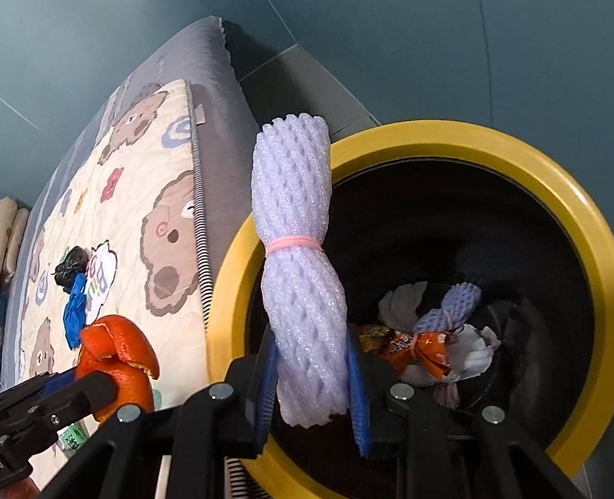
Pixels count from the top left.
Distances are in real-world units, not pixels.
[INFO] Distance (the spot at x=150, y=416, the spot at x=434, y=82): 0.509m
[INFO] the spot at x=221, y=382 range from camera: 0.085m
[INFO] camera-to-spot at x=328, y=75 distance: 1.183m
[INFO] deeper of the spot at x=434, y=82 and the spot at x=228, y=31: The spot at x=228, y=31
